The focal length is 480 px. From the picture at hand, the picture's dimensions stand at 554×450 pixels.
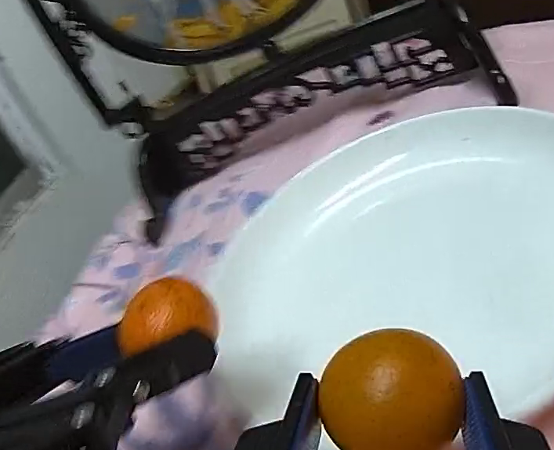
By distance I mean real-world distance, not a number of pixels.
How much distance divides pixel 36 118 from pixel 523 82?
1275mm

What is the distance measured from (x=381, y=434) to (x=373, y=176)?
26.4cm

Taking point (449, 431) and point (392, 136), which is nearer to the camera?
point (449, 431)

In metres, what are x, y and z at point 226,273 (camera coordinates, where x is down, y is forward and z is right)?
(0.031, 0.315, -0.034)

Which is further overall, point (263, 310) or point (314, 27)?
point (314, 27)

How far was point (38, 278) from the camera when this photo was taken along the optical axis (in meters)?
1.239

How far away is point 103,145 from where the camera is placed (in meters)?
1.383

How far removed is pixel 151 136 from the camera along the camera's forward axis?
1.700 ft

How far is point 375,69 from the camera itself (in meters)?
0.444

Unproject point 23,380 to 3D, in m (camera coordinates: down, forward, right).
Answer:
(0.063, 0.183, -0.115)

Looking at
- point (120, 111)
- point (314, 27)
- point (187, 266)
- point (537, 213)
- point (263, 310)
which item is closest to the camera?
point (537, 213)

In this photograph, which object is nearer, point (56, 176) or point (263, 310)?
point (263, 310)

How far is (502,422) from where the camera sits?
0.086 m

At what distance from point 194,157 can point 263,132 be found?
0.270 ft

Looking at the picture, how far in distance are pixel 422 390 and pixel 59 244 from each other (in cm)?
136.5

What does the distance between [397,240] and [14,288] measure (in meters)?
1.222

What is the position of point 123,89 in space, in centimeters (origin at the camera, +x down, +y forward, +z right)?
(-41.2, 140.1, -48.7)

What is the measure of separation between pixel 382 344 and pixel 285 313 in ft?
0.625

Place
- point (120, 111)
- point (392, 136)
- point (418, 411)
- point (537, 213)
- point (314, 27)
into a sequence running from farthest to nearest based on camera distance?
point (314, 27) → point (120, 111) → point (392, 136) → point (537, 213) → point (418, 411)

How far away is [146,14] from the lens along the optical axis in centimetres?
43.4

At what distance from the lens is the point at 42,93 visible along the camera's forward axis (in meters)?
1.240

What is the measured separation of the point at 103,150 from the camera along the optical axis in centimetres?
138.6

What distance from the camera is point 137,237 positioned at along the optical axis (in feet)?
1.787
